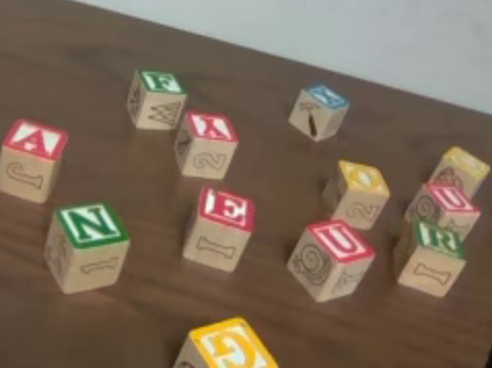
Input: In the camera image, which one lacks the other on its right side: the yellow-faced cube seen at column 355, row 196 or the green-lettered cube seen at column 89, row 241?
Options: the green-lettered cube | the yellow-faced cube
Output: the yellow-faced cube
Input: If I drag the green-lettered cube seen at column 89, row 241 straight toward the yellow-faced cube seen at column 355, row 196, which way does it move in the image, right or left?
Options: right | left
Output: right
